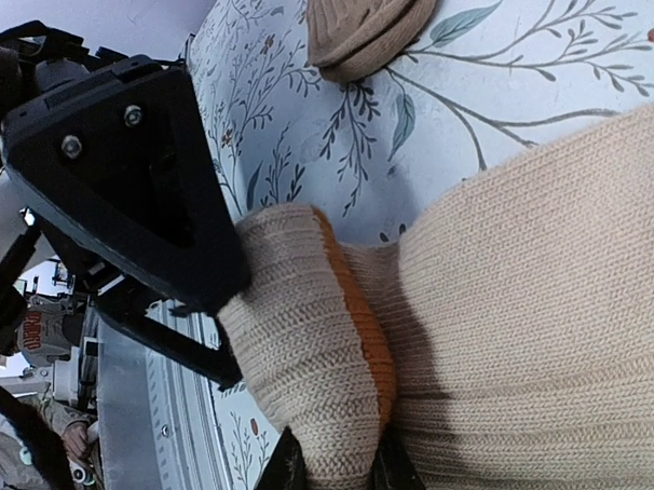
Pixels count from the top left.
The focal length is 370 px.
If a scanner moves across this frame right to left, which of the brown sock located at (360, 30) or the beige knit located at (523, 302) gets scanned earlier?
the beige knit

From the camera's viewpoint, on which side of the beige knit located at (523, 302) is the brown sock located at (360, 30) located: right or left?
left

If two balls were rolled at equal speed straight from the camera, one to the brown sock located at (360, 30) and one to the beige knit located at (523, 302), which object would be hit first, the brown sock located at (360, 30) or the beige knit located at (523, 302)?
the beige knit

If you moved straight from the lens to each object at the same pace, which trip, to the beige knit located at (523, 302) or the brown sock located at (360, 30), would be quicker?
the beige knit

